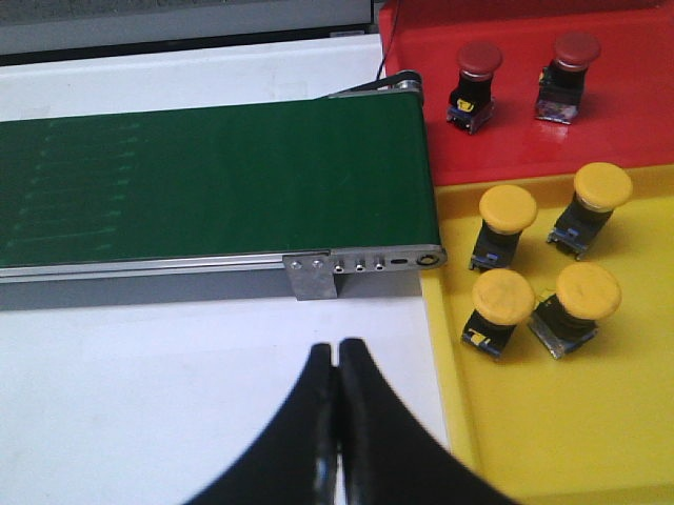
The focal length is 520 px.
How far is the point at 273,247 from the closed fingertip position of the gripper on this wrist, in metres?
0.25

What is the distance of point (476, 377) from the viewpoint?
372mm

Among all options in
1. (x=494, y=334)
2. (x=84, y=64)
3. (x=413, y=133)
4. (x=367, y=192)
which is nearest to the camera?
(x=494, y=334)

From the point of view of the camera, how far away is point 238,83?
561mm

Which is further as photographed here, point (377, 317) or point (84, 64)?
point (84, 64)

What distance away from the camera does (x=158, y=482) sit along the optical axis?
35.9 centimetres

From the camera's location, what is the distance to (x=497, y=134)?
48.8 cm

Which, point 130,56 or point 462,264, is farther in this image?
point 130,56

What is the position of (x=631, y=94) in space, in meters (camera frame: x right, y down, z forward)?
(0.285, -0.140, 0.501)

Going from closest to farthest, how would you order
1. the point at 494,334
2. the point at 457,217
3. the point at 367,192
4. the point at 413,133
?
1. the point at 494,334
2. the point at 367,192
3. the point at 413,133
4. the point at 457,217

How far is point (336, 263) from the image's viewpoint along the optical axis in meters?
0.36

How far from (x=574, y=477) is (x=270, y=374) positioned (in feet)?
0.71

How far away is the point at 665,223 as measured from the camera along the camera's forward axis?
424mm

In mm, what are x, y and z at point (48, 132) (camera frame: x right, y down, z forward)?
(-242, -92, 446)

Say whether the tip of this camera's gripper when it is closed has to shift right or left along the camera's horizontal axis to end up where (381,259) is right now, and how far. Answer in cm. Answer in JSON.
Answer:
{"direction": "right", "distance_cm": 3.0}

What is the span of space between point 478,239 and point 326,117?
15.6 cm

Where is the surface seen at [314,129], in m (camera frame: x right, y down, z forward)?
(-0.016, -0.089, 0.419)

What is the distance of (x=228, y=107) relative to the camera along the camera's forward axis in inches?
17.30

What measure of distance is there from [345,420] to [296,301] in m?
0.33

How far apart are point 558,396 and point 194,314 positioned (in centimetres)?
27.9

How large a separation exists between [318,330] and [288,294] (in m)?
0.04

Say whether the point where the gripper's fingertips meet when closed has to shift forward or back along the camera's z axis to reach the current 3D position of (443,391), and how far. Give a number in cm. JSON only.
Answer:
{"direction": "forward", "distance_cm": 23.0}

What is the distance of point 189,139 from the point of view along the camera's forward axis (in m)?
0.42

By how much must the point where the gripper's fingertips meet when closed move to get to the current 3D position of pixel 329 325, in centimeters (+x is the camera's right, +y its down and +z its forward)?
(-0.6, 3.5, 28.9)

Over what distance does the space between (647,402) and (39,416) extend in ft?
1.42

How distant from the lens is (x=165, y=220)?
0.38 metres

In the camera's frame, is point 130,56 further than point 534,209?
Yes
